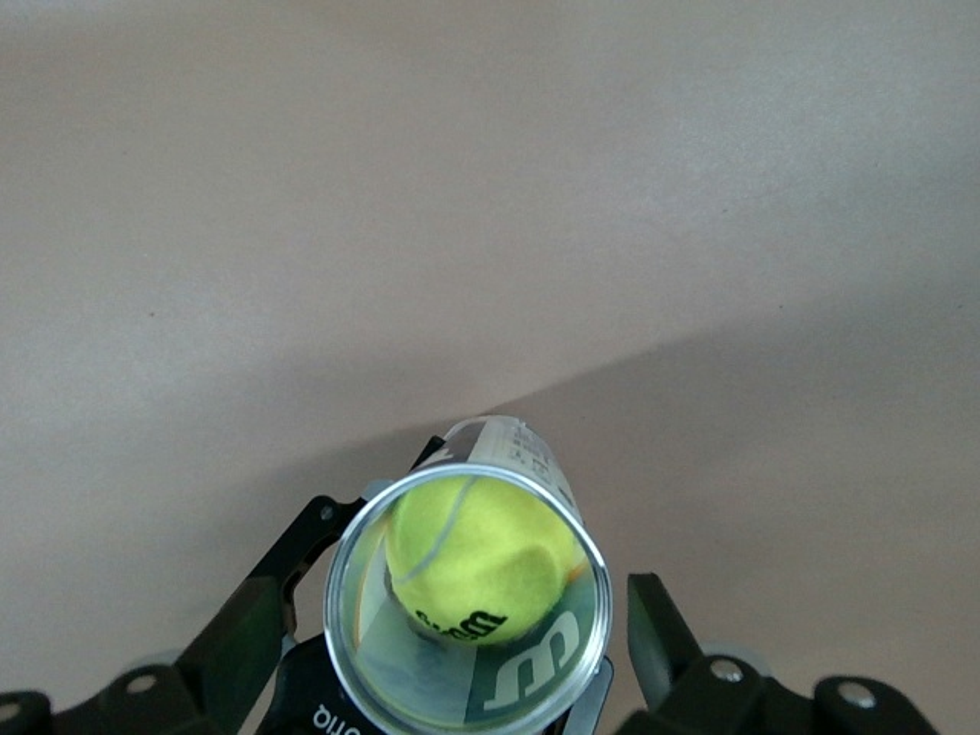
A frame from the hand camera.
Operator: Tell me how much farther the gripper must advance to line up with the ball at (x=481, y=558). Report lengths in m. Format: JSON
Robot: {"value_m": 0.024}
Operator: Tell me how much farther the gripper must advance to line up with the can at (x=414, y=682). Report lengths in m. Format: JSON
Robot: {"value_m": 0.019}
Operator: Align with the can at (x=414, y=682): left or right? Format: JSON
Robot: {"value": "left"}
